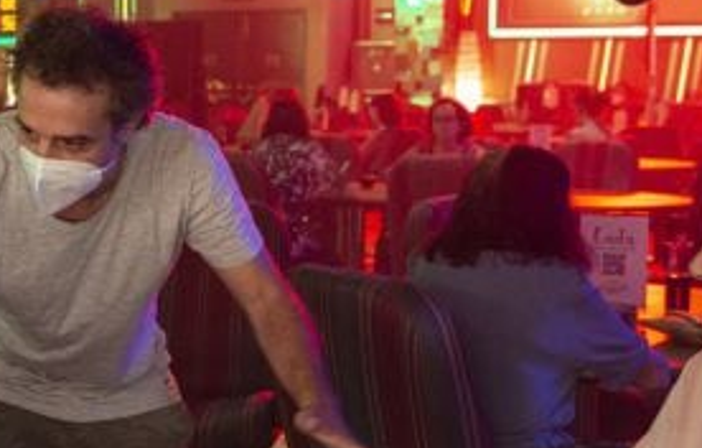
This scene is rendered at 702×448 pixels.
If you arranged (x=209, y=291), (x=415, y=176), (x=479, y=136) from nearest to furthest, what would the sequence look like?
1. (x=209, y=291)
2. (x=415, y=176)
3. (x=479, y=136)

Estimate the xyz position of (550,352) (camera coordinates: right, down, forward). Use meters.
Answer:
(0.44, 0.29, 3.45)

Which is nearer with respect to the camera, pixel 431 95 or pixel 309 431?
pixel 309 431

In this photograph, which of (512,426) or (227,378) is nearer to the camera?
(512,426)

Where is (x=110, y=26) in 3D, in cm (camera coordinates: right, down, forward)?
(-42, -35, 268)

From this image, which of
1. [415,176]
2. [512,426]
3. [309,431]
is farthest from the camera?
[415,176]

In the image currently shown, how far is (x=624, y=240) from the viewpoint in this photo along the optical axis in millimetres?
4521

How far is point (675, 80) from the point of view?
15989 mm

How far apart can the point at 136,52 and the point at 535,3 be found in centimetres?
1436

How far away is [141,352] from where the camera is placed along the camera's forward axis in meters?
2.86

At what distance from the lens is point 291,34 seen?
56.6 ft

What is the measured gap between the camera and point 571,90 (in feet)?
50.0

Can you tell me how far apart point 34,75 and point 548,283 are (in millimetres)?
1380

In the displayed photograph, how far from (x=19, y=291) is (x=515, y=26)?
14.6m

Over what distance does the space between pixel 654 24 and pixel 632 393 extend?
1195 centimetres

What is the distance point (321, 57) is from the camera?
1705cm

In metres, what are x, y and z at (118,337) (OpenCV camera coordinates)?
(-0.43, 0.21, 2.78)

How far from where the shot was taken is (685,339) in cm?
402

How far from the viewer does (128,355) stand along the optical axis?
9.26ft

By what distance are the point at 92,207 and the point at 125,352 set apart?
0.29 meters

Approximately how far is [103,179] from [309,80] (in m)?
14.7

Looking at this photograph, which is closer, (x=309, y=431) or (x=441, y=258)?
(x=309, y=431)

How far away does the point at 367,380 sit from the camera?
3.00m
